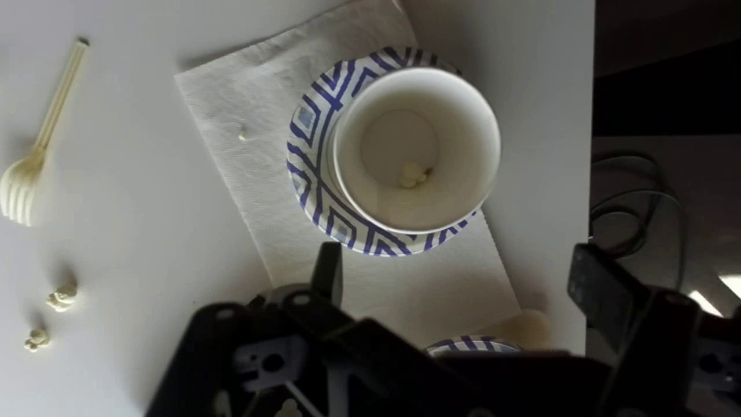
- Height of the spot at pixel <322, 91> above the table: 4 cm.
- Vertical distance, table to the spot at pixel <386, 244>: 3 cm.
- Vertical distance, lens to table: 34 cm.
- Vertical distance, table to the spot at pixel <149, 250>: 0 cm.
